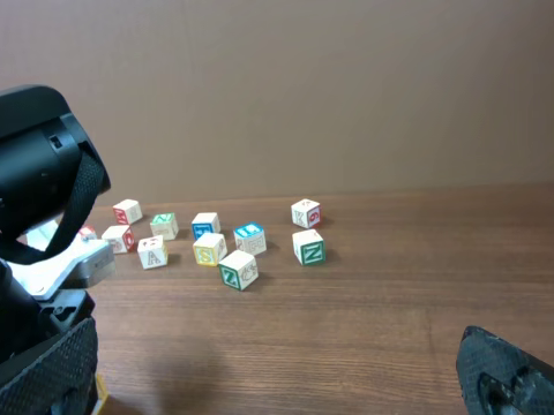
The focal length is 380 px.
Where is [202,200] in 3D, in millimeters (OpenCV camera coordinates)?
(-133, -13, 675)

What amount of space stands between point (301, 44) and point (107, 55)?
0.305 m

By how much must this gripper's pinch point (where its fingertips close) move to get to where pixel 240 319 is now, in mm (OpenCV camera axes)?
(-37, 79, 282)

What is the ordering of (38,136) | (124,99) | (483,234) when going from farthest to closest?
1. (124,99)
2. (483,234)
3. (38,136)

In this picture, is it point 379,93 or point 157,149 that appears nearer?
point 379,93

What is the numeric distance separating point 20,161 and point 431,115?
0.535 m

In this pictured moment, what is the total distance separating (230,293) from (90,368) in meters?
0.331

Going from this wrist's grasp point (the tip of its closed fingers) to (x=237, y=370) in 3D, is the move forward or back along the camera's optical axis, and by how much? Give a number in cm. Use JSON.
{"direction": "forward", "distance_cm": 22.4}

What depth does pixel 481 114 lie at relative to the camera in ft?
1.807

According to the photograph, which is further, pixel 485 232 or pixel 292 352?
pixel 485 232

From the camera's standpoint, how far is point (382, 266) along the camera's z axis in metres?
0.428

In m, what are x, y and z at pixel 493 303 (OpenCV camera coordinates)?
(0.207, 0.092, 0.355)

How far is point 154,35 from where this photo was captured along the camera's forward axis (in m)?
0.563

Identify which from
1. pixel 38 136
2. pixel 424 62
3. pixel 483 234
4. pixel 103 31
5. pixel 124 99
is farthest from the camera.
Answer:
pixel 124 99

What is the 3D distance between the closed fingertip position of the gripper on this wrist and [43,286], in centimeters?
20.3

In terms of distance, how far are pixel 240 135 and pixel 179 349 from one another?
1.204 ft

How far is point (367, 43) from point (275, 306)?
1.273ft

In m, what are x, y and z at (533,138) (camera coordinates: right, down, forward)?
(0.386, -0.103, 0.555)

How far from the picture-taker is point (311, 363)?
318 millimetres

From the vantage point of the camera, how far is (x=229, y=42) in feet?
1.817

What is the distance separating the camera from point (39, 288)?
0.232m

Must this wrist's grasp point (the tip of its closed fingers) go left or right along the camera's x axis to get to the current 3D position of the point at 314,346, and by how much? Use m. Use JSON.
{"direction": "right", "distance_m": 0.034}

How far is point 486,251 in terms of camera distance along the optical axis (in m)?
0.431

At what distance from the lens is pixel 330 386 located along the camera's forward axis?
29.5 centimetres

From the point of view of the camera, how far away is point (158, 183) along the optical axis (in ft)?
2.216

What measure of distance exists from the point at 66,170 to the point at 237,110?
430 millimetres

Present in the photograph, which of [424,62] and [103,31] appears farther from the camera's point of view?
[103,31]
